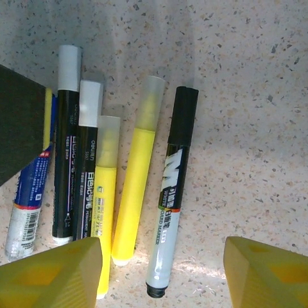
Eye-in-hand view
> Is the yellow highlighter at x=135, y=185 less than 5 cm away from the gripper tips or not? Write 1 for yes and 0 for no.
0
> Relative to the gripper, is the black cap at x=183, y=116 on the left? Write 1 for yes and 0 for no.
0
> How far is it from the fingertips to the black marker at x=171, y=205?
7.3 cm.
> Give the along-axis distance from the fingertip plane to the black cap at x=183, y=116.
8.9 cm.
